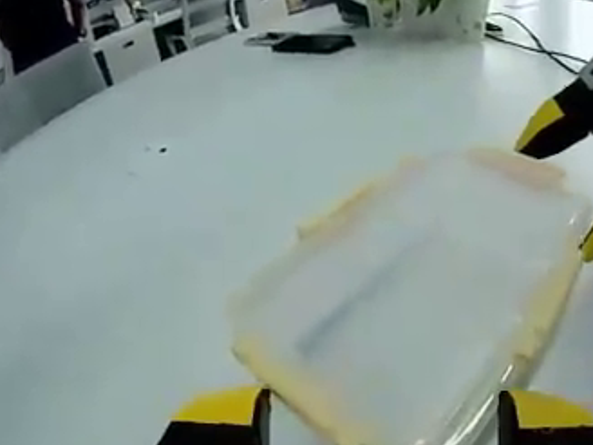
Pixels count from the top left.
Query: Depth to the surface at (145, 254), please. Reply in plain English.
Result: Roughly 0.309 m.
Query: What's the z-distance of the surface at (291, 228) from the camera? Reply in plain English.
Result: About 0.294 m.
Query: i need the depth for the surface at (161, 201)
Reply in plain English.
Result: Maybe 0.368 m.
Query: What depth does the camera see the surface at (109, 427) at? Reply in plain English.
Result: Roughly 0.191 m from the viewpoint.
